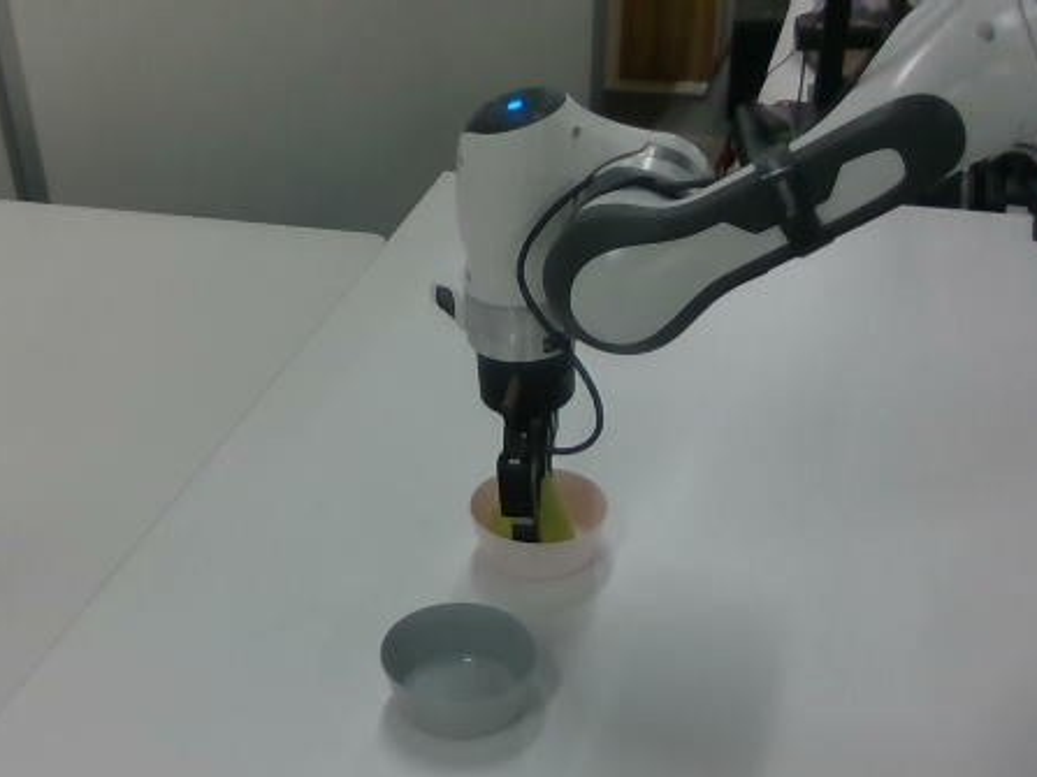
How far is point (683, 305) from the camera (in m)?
0.884
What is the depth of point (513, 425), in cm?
107.9
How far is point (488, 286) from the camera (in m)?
1.005
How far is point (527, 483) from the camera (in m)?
1.074
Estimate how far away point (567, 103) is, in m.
0.943
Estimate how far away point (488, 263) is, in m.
0.995
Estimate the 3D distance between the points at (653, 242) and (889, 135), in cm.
14.4
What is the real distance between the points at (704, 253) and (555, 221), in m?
0.137
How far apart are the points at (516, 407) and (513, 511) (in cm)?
8.4
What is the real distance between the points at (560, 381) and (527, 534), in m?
0.136
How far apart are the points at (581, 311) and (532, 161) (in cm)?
11.7
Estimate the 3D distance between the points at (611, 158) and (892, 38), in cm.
18.7
